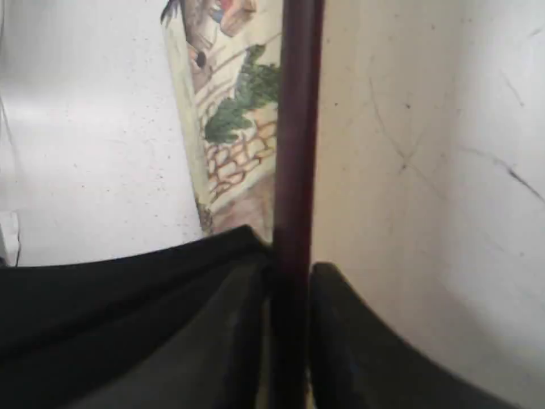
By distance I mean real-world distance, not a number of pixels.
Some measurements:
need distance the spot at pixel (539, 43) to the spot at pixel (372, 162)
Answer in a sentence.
The 3D distance between the spot at pixel (539, 43) and the spot at pixel (372, 162) comes to 48 mm.
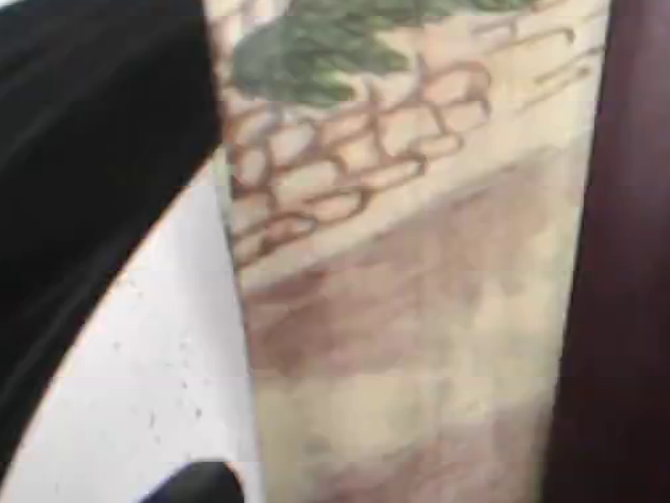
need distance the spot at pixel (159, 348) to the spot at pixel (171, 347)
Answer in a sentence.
The 3D distance between the spot at pixel (159, 348) and the spot at pixel (171, 347) comes to 5 mm.
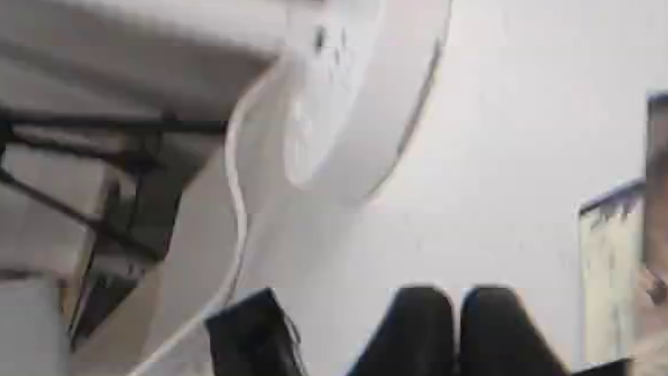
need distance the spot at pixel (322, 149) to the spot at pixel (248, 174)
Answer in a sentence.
The 3D distance between the spot at pixel (322, 149) and the spot at pixel (248, 174) comes to 325 mm.
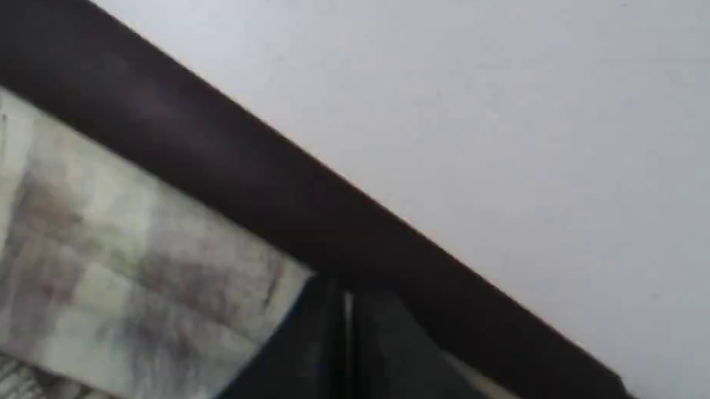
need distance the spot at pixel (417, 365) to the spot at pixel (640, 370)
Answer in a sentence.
The 3D distance between the spot at pixel (417, 365) and the spot at pixel (640, 370) comes to 69 mm.
